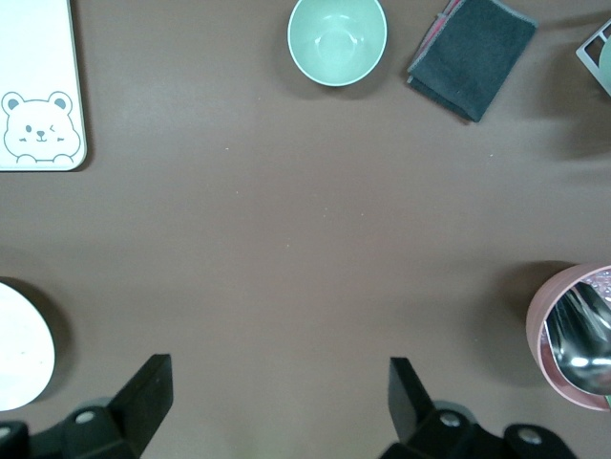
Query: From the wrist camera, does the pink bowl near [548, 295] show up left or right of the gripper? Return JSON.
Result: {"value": "right"}
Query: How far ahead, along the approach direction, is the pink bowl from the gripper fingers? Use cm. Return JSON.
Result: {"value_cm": 29.8}
